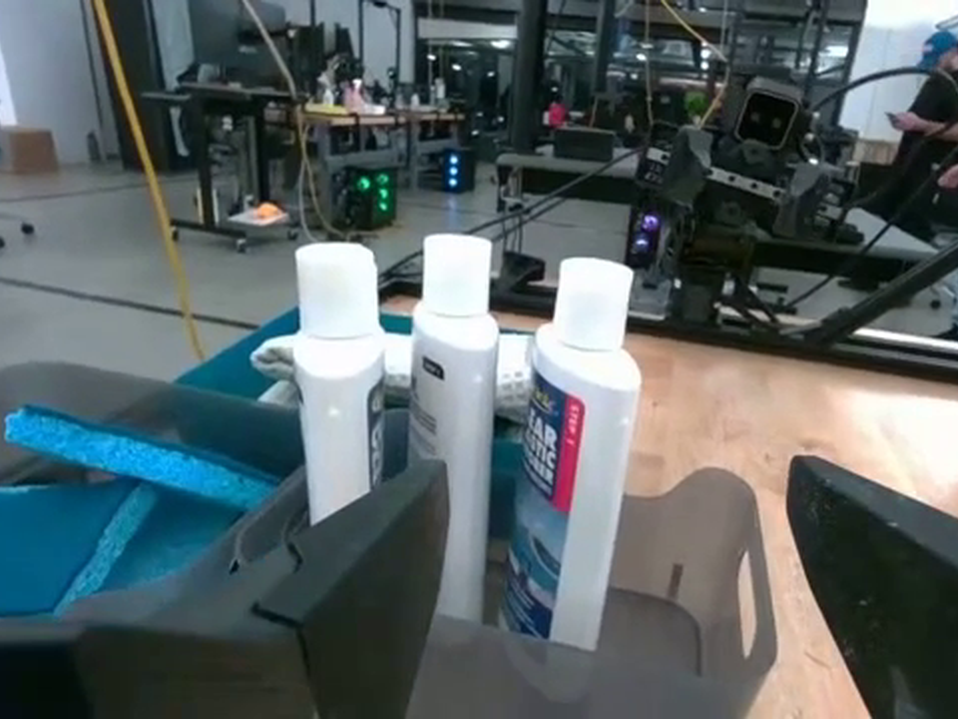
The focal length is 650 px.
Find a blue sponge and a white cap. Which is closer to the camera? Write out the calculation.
Blue sponge: pixel (178, 468), depth ≈ 27.2 cm
White cap: pixel (338, 290), depth ≈ 21.6 cm
Compare the depths: 21.6 < 27.2
Answer: white cap
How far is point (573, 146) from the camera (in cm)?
118.3
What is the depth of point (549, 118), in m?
1.249
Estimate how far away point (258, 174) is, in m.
4.417
